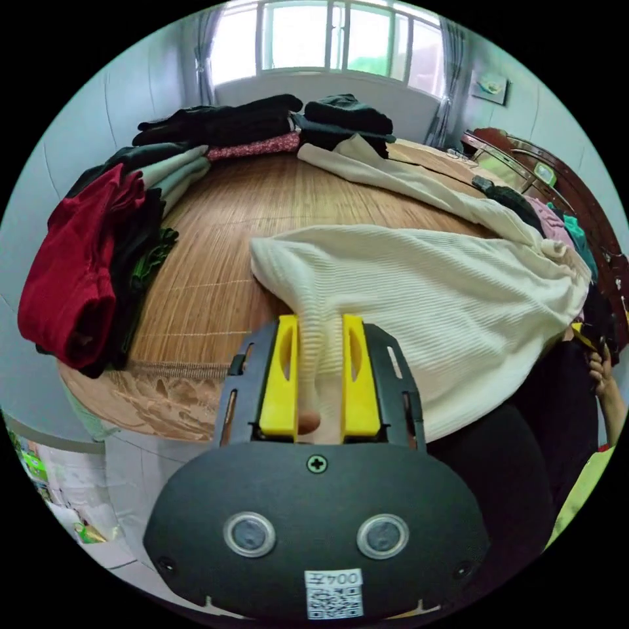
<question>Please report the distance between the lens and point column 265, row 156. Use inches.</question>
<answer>16.9in</answer>
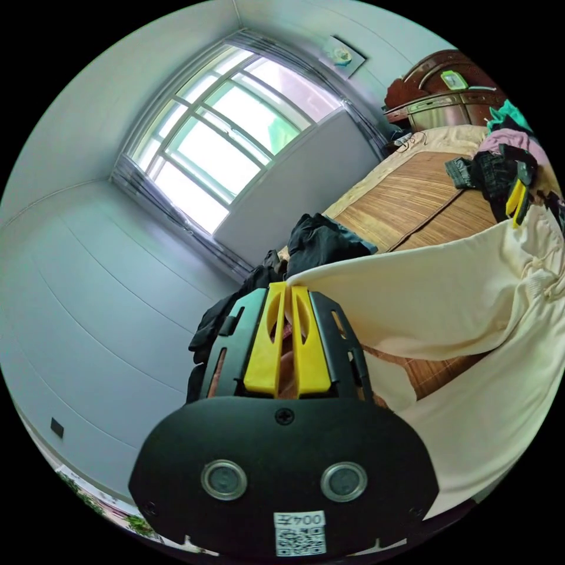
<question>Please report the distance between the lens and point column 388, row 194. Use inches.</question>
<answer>27.5in</answer>
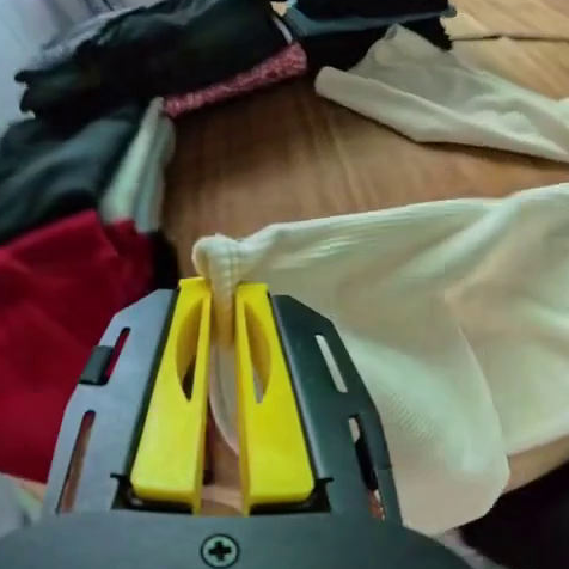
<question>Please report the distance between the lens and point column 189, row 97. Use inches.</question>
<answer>21.8in</answer>
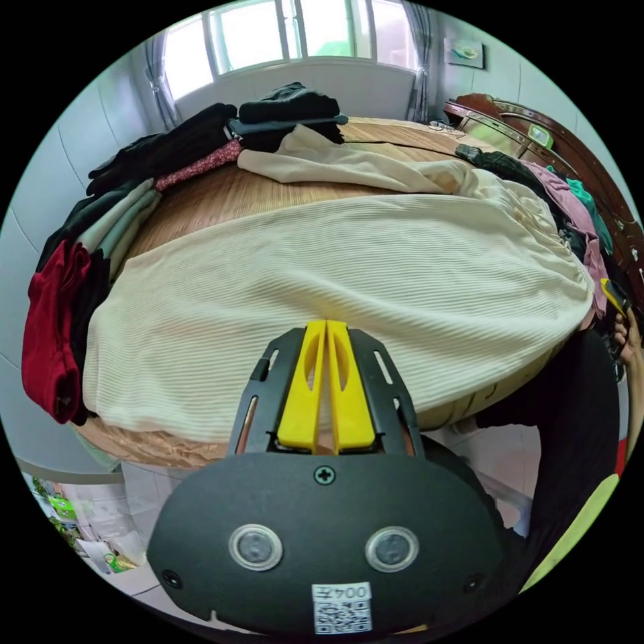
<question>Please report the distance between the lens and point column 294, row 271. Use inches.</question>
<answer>7.1in</answer>
